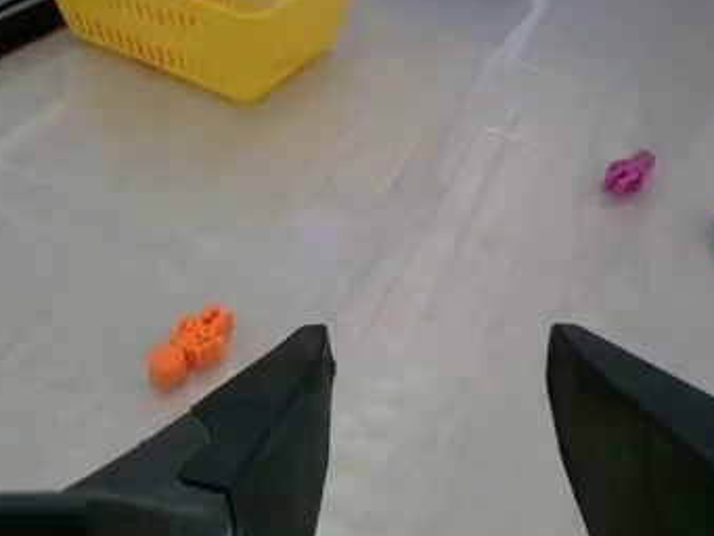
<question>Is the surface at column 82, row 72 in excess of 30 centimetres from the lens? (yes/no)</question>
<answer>yes</answer>
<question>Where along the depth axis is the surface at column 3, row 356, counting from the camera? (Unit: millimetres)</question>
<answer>I'd estimate 234 millimetres.</answer>
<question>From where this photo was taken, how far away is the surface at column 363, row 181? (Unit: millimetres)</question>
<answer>Roughly 330 millimetres.</answer>
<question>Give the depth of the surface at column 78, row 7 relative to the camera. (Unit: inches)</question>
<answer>I'd say 14.5 inches.</answer>
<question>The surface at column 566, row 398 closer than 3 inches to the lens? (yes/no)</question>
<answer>no</answer>
